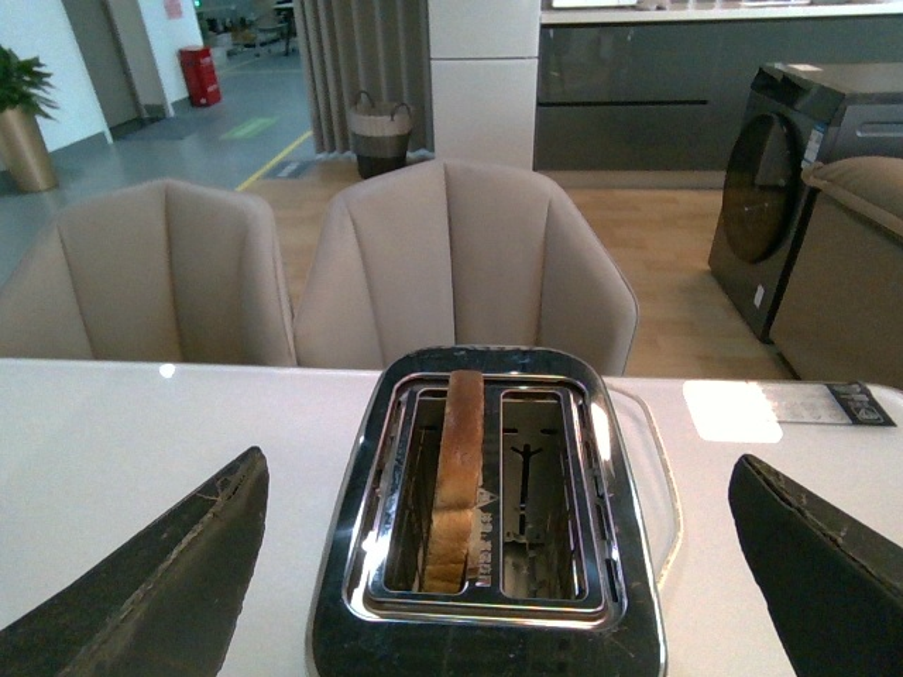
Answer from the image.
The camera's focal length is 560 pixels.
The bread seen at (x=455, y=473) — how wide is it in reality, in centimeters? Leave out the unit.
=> 2.0
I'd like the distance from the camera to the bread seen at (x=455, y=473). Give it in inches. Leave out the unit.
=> 10.0
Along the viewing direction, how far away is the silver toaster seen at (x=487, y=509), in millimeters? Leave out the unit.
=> 278
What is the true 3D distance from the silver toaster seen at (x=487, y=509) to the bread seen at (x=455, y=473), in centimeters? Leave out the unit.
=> 3.7
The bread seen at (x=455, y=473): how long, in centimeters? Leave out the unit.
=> 11.4
